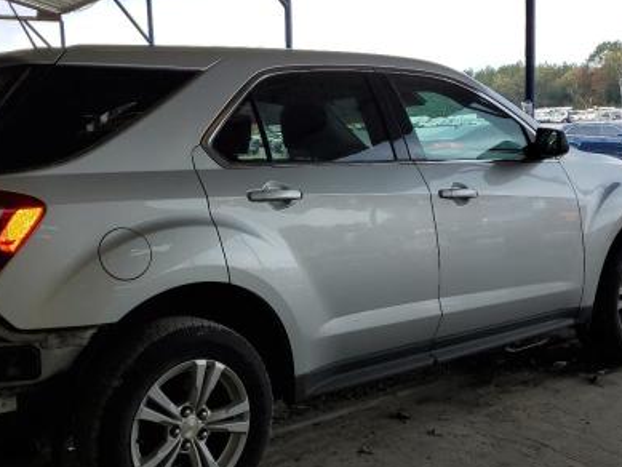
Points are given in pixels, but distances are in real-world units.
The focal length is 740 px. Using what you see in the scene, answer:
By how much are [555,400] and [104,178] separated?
8.73 ft

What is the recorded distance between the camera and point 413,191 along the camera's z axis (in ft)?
10.6

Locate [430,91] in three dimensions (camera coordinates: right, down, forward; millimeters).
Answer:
(566, -672, 3588)

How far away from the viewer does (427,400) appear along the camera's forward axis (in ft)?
12.9

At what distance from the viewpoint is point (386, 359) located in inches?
127

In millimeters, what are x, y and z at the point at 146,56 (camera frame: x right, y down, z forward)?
(-606, -649, 2700)

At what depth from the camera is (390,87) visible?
341cm

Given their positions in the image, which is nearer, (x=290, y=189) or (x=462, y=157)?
(x=290, y=189)

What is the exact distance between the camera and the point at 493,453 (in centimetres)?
326

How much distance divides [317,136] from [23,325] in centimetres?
143

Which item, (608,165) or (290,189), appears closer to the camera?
(290,189)

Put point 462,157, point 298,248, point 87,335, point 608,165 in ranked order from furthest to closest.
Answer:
point 608,165, point 462,157, point 298,248, point 87,335

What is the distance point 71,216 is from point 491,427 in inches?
88.5

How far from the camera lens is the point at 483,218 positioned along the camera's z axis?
11.5 ft

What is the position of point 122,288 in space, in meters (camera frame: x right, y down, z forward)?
(-0.62, 0.18, 2.39)

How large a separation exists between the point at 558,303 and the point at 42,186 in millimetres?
2735

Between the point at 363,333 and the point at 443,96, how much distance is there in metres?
1.28

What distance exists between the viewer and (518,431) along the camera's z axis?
3508 millimetres

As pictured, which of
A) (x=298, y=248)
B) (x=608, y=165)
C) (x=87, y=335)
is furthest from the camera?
(x=608, y=165)

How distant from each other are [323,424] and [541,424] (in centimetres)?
103

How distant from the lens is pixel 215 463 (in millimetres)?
2646

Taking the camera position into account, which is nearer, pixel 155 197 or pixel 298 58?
pixel 155 197

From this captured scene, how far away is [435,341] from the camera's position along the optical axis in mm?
3397
